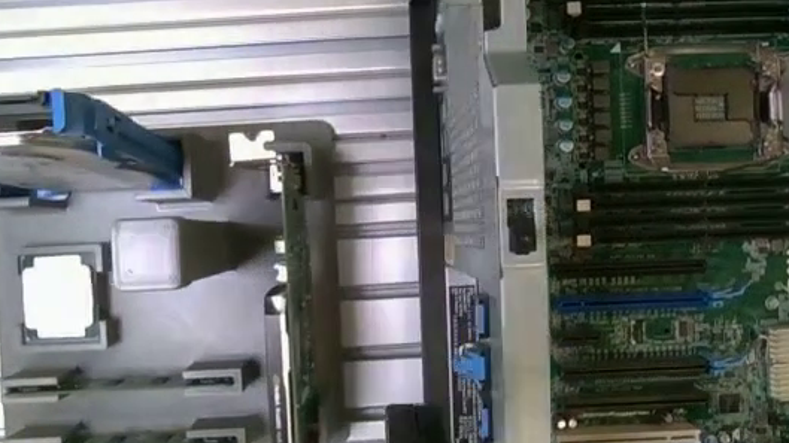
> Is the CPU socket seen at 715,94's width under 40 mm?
No
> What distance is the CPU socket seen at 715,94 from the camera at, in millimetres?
Around 355 mm.
